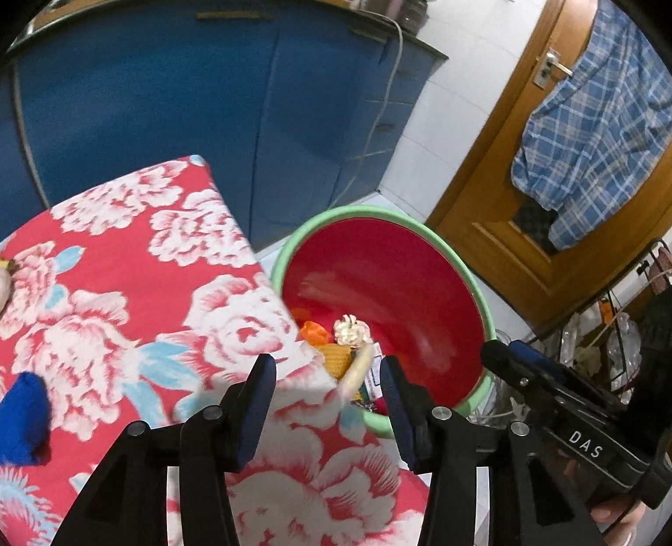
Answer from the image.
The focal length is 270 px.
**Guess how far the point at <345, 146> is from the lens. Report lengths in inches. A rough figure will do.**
33 in

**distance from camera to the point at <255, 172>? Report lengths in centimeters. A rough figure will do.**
62 cm

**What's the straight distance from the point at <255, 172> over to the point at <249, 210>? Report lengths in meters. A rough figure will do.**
0.12 m

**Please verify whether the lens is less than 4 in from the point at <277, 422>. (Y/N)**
N

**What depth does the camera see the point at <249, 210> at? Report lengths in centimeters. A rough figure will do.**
71 cm

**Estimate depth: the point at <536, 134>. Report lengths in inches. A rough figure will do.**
26 in

